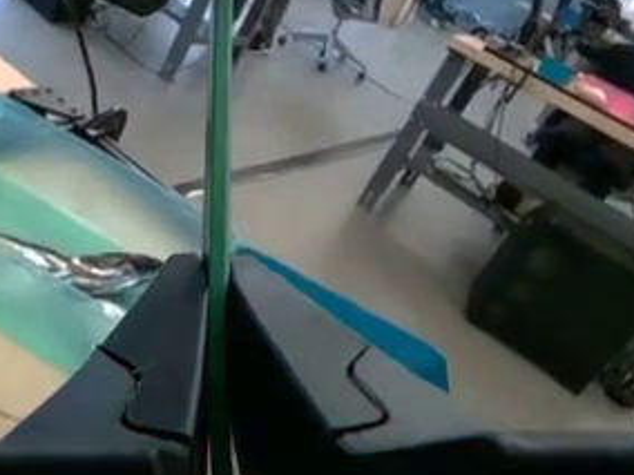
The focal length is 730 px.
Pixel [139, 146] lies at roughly 2.85 m from the camera.
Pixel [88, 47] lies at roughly 3.44 m from the camera.
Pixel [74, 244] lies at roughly 0.58 m from the camera.
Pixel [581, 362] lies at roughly 2.83 m from the camera.
